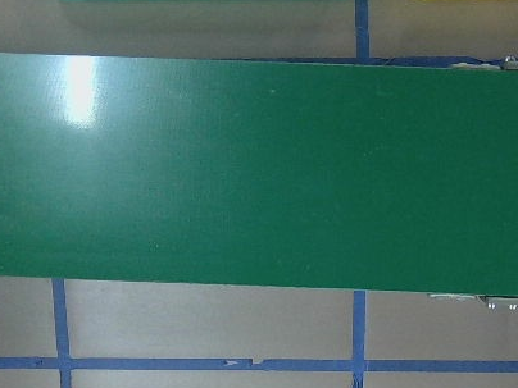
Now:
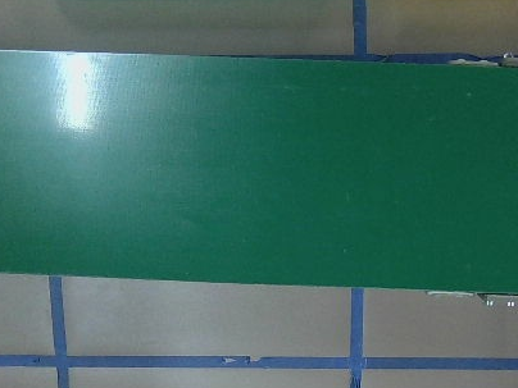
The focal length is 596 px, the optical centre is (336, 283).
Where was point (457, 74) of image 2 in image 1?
[458, 78]
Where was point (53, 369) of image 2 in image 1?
[55, 371]
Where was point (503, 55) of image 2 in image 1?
[505, 59]
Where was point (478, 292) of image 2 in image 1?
[480, 295]
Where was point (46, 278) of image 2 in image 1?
[48, 281]
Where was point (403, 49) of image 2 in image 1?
[405, 52]
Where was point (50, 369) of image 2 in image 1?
[53, 371]
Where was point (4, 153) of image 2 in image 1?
[8, 155]
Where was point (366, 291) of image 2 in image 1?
[368, 293]
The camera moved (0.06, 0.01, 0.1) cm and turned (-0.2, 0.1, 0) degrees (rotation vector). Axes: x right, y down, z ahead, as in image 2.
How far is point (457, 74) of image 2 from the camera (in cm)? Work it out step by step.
Match in image 1: (458, 78)
Lens distortion: small
Without the rotation = (458, 78) rotated by (0.2, -0.1, 0) degrees = (457, 76)
Shift in y = 76 - 74 = 2 px, too small to triangulate
Depth by eye ≈ 38.7 cm
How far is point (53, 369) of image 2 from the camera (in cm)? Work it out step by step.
Match in image 1: (55, 371)
Lens distortion: small
Without the rotation = (55, 371) rotated by (0.2, -0.1, 0) degrees = (54, 369)
Shift in x = 54 - 53 = 1 px, too small to triangulate
Depth by eye ≈ 49.8 cm
